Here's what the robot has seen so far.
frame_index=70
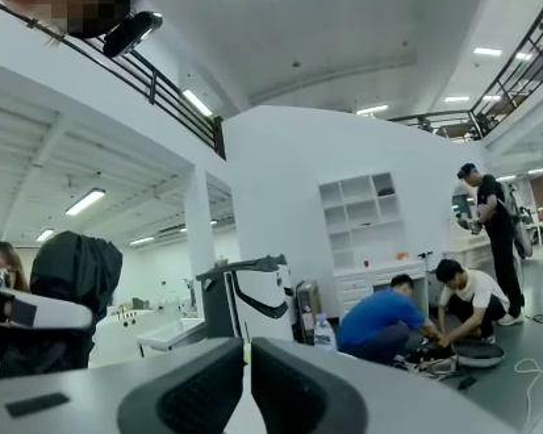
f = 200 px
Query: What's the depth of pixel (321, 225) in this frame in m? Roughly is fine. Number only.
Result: 2.7
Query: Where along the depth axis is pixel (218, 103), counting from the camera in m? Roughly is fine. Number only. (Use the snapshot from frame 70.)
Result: 5.8
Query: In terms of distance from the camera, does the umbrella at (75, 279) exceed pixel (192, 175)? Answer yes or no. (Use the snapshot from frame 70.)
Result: no
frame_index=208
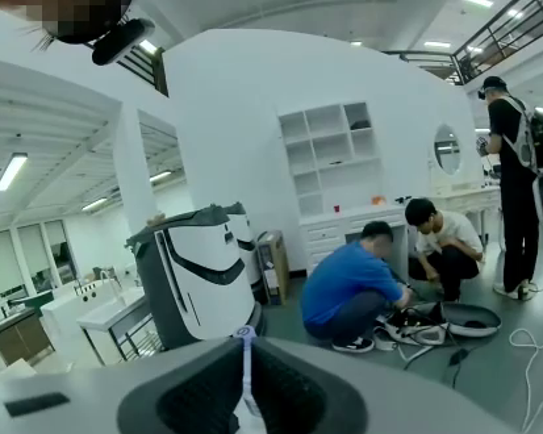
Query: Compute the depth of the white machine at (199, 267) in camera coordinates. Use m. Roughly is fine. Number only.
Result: 1.1
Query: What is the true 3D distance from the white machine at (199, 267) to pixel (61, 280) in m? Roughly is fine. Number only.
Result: 6.3
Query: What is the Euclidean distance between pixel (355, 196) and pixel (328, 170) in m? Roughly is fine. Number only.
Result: 0.4
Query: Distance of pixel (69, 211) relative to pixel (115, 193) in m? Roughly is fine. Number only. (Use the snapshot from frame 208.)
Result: 1.6
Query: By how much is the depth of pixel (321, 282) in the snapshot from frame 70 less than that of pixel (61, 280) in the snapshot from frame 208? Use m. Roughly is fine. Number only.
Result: 1.0
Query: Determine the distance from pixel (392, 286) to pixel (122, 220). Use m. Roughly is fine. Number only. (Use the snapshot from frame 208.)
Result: 6.8
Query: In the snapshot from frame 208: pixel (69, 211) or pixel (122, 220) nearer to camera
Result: pixel (69, 211)
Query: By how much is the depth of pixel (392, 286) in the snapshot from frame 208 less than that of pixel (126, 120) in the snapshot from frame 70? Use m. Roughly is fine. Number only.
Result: 0.5
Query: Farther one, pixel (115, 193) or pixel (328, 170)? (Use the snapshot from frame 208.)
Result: pixel (115, 193)
